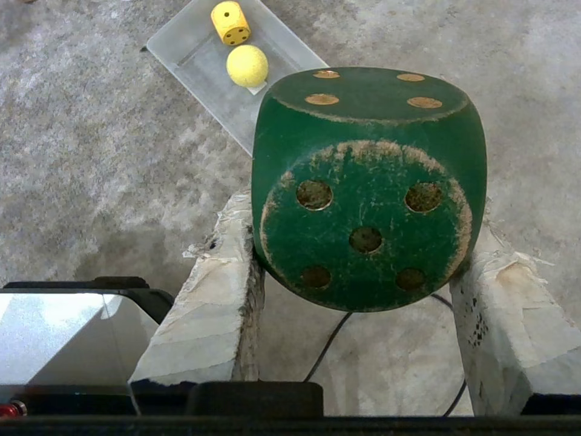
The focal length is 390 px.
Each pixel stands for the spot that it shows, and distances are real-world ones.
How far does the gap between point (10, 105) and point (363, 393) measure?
2.610 feet

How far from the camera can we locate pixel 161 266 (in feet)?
2.179

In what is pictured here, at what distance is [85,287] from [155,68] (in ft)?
1.434

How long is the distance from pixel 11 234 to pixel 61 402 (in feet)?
1.402

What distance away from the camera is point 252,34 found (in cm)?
67.7

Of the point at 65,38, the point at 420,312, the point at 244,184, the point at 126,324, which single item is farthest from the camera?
the point at 65,38

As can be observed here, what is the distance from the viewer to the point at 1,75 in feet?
2.420

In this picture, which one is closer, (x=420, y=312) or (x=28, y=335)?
(x=28, y=335)

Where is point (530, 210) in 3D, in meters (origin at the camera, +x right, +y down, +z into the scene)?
(0.396, -0.012, 0.608)

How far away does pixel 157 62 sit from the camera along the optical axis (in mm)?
705

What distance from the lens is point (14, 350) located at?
407 mm

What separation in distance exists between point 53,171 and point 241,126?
1.117ft

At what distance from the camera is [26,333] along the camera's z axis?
0.407 m

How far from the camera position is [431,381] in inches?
23.41

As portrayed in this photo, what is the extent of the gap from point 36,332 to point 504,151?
68.9 centimetres

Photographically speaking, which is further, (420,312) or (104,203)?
(104,203)

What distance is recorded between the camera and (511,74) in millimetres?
631

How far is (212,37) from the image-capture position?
2.280ft

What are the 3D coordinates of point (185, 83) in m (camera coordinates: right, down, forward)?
(-0.178, -0.228, 0.668)

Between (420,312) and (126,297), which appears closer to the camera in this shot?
(126,297)

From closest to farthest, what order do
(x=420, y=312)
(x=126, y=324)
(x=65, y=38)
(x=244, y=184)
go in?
(x=126, y=324) < (x=420, y=312) < (x=244, y=184) < (x=65, y=38)

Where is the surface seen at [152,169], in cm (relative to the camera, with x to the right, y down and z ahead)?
(-23.8, -8.4, 68.4)

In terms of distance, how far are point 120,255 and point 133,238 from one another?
36mm
